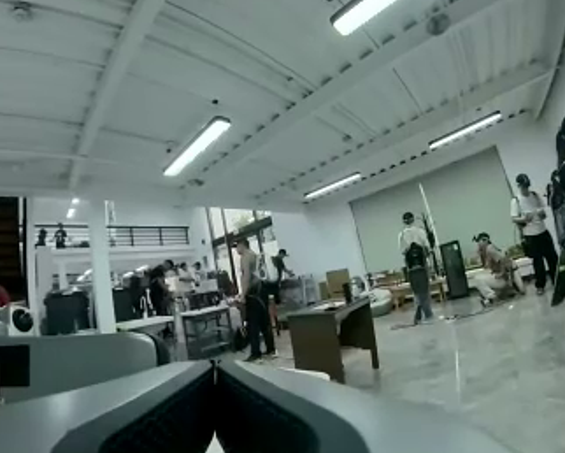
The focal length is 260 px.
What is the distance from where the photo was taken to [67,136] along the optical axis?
2108 mm

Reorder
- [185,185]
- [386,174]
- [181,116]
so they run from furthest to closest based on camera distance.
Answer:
[386,174], [185,185], [181,116]

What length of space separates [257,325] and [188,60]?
3.231 meters

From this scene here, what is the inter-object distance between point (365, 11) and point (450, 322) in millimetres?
3814

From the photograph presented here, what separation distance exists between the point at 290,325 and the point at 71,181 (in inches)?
124.50

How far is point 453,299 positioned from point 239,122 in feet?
16.045

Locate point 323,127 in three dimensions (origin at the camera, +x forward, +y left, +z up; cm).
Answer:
(357.6, -59.4, 134.8)

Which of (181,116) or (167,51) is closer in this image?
(167,51)

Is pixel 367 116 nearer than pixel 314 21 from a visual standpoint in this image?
No

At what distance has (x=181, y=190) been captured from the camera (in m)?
4.222

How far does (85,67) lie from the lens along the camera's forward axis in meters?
1.500

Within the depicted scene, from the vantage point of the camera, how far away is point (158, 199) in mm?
3922

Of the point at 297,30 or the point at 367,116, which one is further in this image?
the point at 367,116

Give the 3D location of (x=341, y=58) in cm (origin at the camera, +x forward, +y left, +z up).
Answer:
(235.3, -62.3, 159.2)

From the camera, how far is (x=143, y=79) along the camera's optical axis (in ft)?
6.167

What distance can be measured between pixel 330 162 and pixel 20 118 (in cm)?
455.1

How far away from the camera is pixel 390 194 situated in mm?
5415

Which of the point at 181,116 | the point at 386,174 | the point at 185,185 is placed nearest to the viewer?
the point at 181,116

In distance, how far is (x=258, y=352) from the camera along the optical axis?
3522 mm

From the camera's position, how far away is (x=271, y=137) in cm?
315.5

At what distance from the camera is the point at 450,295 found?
15.826 ft

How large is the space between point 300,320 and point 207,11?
252.5 cm

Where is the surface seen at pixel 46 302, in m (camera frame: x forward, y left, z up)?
(2.443, 2.952, -1.009)
